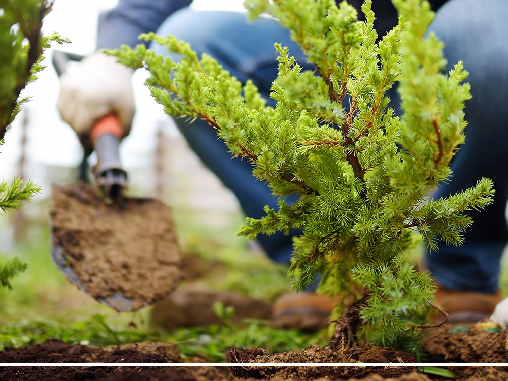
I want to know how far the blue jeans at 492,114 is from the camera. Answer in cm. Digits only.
89.5

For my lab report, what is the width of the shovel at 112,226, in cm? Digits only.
15.2

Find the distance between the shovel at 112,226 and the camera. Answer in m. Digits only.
0.936

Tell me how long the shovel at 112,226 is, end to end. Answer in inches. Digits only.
13.0

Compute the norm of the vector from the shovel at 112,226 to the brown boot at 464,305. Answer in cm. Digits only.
46.6

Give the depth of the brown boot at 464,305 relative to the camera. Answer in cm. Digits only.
97.0

